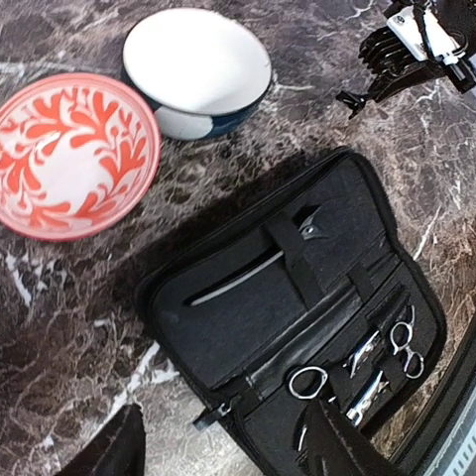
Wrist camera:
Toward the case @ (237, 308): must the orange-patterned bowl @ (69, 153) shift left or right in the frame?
right
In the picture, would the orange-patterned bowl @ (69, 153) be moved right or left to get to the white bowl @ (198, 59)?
right
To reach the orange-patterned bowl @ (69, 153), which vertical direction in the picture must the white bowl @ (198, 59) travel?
down
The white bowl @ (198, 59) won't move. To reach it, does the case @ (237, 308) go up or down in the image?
up
